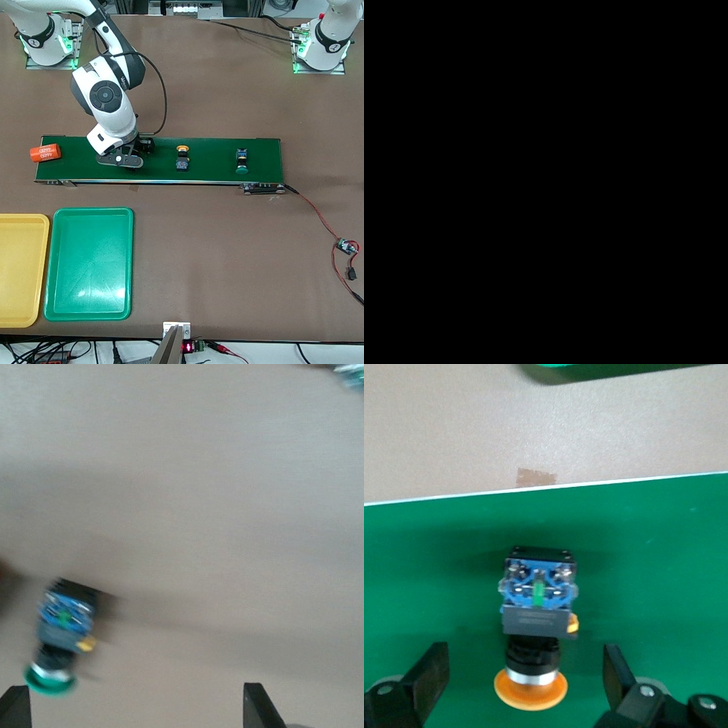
The distance between the camera and the green button seen at x=61, y=637 comes out to 24.5 centimetres.
The image puts the spot at pixel x=102, y=486 at a depth of 25.0 centimetres.
The scene depth at the spot at pixel x=351, y=408 is 23.8 centimetres.
The distance between the lens and the spot at pixel x=334, y=511 is 25.4 centimetres.
The distance from the camera to the spot at pixel x=295, y=394 is 23.6 centimetres.
The spot at pixel x=257, y=585 lies at roughly 26.7 centimetres from the camera.
Seen from the camera, the spot at pixel x=195, y=488 lies at a depth of 25.0 centimetres.
